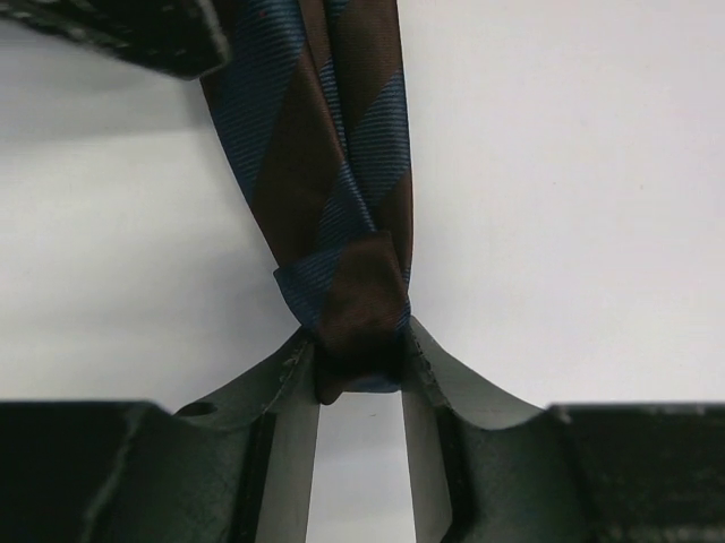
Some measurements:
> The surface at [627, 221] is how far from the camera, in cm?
14.7 cm, roughly.
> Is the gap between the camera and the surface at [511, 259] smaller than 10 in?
yes
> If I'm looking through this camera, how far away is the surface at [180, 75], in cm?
10.7 cm.
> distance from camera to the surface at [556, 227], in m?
Its depth is about 0.147 m.
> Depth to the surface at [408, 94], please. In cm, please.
13.4 cm.
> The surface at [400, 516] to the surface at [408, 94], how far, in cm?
Looks like 16.6 cm.
